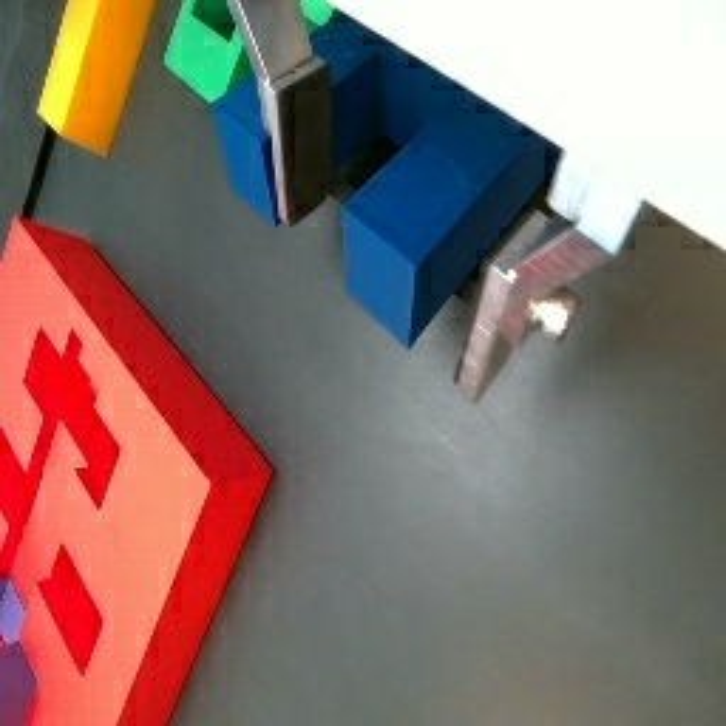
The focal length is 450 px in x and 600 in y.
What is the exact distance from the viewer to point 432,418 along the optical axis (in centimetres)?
22.2

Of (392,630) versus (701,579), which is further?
(392,630)

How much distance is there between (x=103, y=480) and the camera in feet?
0.903

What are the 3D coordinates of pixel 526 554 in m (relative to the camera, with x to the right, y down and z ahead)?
(0.078, 0.064, 0.200)

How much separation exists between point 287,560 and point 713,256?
231 mm

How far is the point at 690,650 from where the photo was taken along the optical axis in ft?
0.562

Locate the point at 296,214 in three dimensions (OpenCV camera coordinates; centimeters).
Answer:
(-2.3, -4.5, 17.4)

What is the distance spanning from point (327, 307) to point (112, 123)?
230 millimetres

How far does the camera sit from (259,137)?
0.160 m

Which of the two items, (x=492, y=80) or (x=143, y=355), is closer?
(x=492, y=80)

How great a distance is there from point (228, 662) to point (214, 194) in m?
0.227

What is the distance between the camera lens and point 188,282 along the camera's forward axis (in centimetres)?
30.5

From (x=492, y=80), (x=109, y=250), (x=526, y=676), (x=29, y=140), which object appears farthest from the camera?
(x=29, y=140)

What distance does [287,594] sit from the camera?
258 mm

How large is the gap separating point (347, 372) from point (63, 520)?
189 millimetres

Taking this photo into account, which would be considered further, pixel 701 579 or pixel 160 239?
pixel 160 239

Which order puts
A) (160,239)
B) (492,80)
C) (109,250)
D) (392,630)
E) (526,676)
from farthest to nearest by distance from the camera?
(109,250) > (160,239) > (392,630) > (526,676) > (492,80)

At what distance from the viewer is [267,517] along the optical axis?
26.6 cm

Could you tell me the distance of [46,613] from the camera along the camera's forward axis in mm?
275

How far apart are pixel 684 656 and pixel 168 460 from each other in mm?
238

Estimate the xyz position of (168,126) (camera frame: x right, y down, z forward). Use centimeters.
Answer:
(-13.5, -13.1, 32.1)

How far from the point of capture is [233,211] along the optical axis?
0.947ft

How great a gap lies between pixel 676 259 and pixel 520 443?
84 millimetres
